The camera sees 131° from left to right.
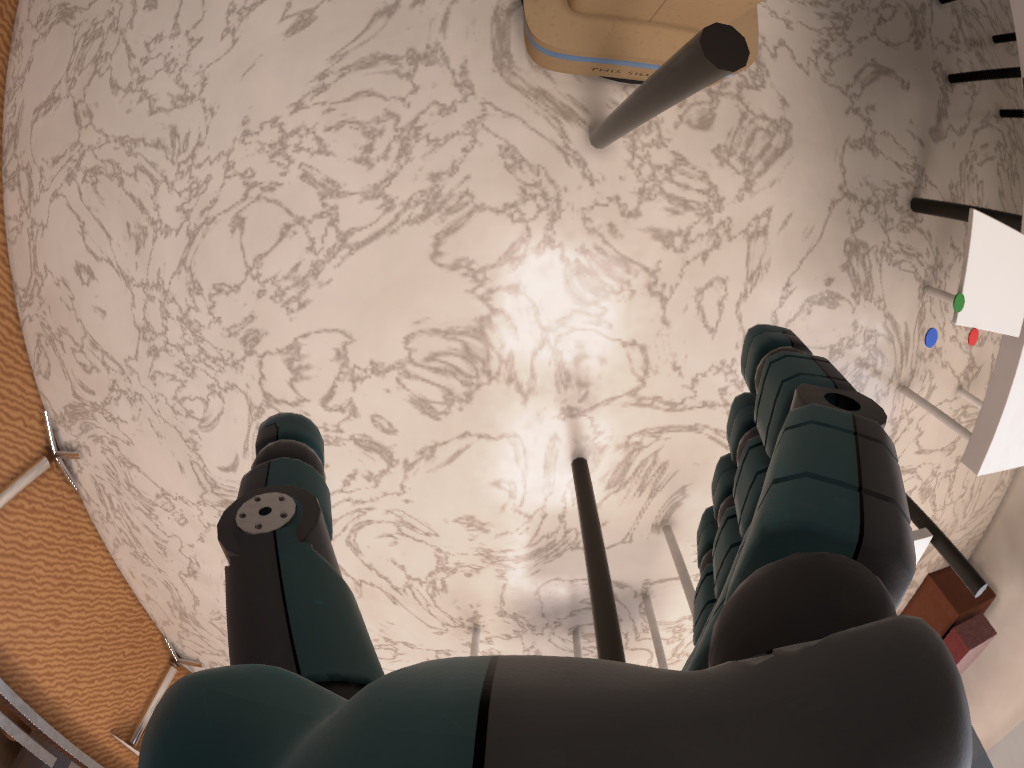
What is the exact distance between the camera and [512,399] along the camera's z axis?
3.993ft

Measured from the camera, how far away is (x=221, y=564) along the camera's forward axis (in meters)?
1.581

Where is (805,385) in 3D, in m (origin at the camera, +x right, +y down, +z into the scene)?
(0.072, 0.000, 0.094)

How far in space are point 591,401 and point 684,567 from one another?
1.895 ft

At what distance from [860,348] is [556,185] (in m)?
1.063

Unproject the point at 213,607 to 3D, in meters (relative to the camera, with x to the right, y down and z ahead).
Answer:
(-1.520, 1.138, 1.737)

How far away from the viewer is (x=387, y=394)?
48.12 inches

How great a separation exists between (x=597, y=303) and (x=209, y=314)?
1.131 meters

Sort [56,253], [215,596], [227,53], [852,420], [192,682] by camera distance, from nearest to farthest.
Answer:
1. [192,682]
2. [852,420]
3. [227,53]
4. [56,253]
5. [215,596]

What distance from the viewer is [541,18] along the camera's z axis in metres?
0.673

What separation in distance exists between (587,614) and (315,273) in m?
1.524

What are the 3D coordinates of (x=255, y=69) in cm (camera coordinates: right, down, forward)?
(-68.7, -84.2, 85.7)

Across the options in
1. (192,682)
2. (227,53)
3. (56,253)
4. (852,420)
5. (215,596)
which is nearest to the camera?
(192,682)

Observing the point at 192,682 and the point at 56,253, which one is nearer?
the point at 192,682

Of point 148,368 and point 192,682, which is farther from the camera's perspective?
point 148,368

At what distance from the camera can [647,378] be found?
1181mm

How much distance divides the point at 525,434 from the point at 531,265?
471mm

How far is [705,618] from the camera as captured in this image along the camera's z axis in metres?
0.133

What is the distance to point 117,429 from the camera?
1.328 metres

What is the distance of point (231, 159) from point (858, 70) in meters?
1.788

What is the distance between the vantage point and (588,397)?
1208mm

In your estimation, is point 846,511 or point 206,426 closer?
point 846,511

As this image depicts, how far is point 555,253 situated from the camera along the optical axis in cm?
105.9
